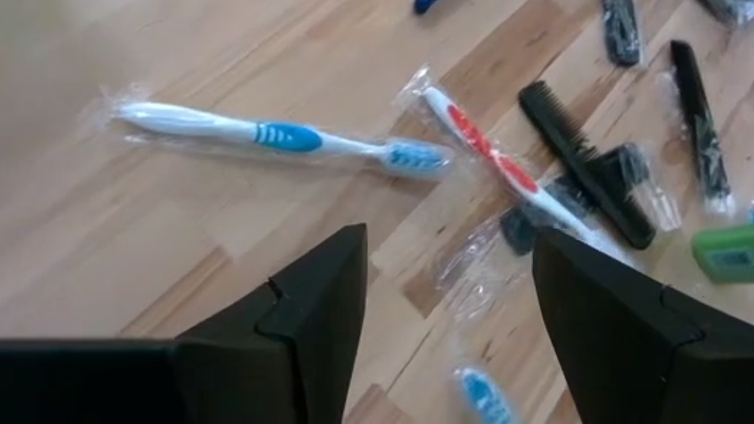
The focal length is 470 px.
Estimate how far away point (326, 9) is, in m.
0.272
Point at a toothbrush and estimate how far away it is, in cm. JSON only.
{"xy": [408, 157], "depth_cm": 24.7}
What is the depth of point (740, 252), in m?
0.291
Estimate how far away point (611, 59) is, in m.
0.343
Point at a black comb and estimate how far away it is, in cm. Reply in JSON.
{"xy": [599, 181], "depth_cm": 30.0}
